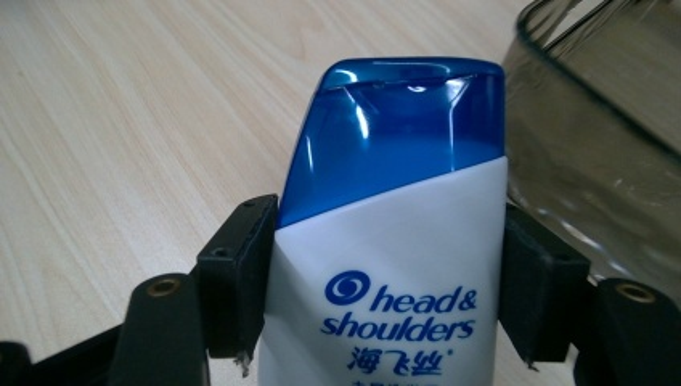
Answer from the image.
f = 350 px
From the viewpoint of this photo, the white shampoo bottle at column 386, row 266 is 7.7 centimetres away.
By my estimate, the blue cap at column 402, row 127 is 7.8 centimetres from the camera.
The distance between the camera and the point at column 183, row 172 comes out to 17.9 centimetres.
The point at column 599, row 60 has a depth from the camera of 18.3 centimetres.
